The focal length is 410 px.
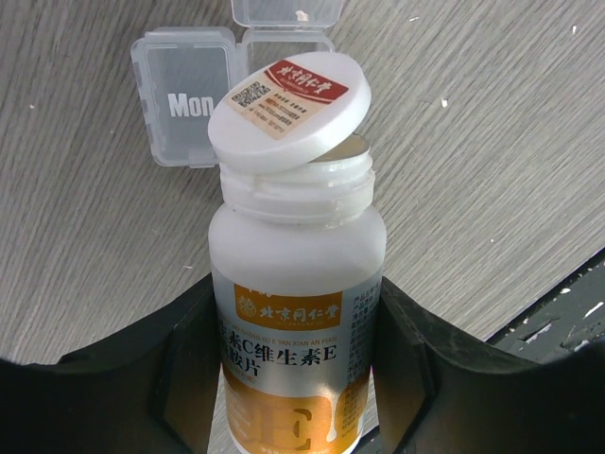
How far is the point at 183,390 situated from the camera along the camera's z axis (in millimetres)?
92

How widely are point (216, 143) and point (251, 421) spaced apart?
3.22 inches

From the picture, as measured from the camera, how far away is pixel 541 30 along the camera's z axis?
142mm

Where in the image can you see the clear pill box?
(185, 99)

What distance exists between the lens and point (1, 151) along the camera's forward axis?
0.15 m

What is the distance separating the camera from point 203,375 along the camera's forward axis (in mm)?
111

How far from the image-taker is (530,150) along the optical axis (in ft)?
0.56

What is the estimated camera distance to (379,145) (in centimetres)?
16.1

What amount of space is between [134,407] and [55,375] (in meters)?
0.03

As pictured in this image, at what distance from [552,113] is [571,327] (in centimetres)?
14.7

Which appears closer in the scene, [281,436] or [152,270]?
[281,436]

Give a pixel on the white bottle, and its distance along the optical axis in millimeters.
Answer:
(297, 255), 94 millimeters

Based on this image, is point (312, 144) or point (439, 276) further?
point (439, 276)

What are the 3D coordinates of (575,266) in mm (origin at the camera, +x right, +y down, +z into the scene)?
(144, 21, 213)

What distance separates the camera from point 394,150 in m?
0.16

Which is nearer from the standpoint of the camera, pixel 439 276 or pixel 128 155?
pixel 128 155

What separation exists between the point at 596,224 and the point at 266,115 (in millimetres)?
187

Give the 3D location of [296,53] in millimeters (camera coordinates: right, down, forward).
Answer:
(-2, -53, 125)

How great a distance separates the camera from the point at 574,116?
0.16 metres
